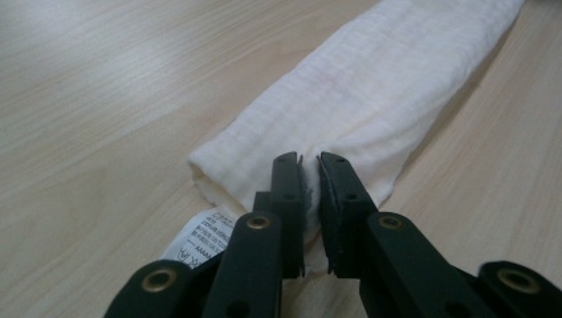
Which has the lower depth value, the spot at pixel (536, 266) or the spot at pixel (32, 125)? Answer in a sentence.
The spot at pixel (536, 266) sits closer.
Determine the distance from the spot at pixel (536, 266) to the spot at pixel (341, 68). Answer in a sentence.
That's roughly 0.113 metres.
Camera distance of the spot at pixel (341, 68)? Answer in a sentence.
I'd estimate 0.143 metres.
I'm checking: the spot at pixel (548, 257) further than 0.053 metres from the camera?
yep
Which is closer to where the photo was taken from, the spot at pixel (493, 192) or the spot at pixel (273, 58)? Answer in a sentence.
The nearer one is the spot at pixel (493, 192).
